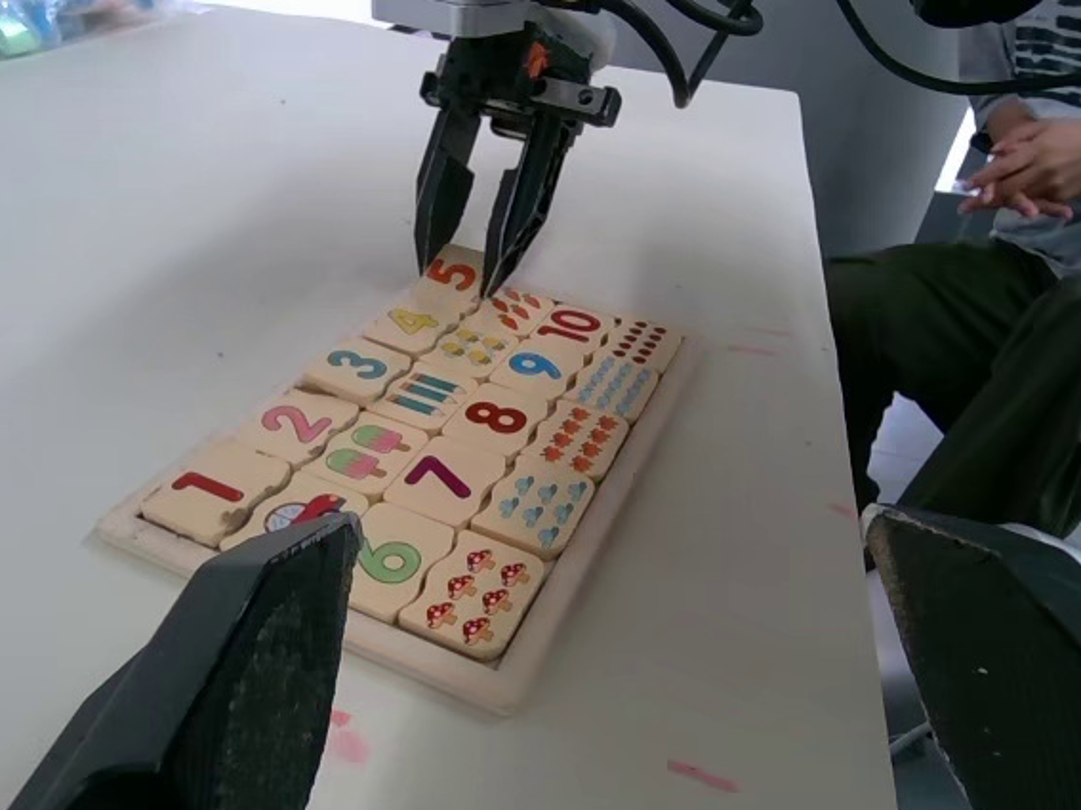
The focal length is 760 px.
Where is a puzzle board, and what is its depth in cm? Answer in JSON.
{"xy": [483, 433], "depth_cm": 25.1}
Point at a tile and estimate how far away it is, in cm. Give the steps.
Location: (479, 591)
Edge pixels: (429, 572), (521, 618)
Apparent size = √((521 − 429)² + (618 − 572)²) = 103 px
Actual size ≈ 2.8 cm
Distance from the camera = focal length × actual size ÷ apparent size = 760 × 2.8 ÷ 103 = 20.7 cm
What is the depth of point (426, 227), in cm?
33.3
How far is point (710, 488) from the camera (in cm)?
24.8
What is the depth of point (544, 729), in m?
0.175
